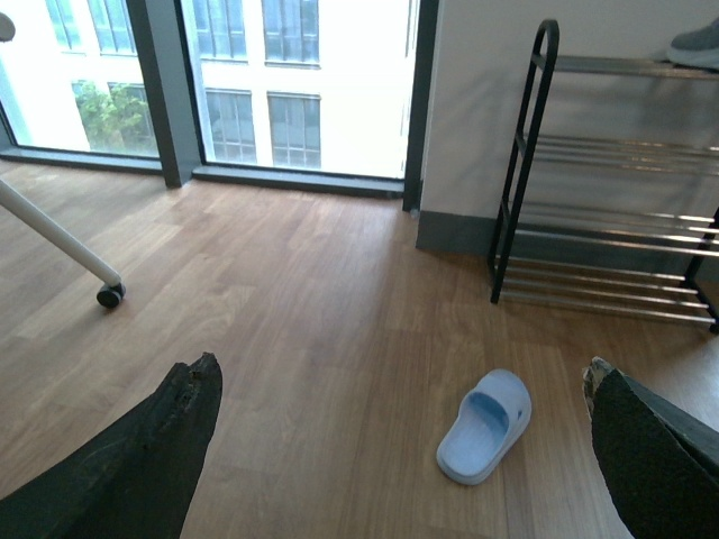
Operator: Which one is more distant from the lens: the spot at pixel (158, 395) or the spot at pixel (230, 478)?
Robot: spot at pixel (230, 478)
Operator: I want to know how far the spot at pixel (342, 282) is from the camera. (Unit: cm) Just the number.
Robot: 106.1
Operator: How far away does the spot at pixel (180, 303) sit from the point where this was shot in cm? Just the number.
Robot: 97.8
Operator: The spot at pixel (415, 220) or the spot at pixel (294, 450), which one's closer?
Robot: spot at pixel (294, 450)
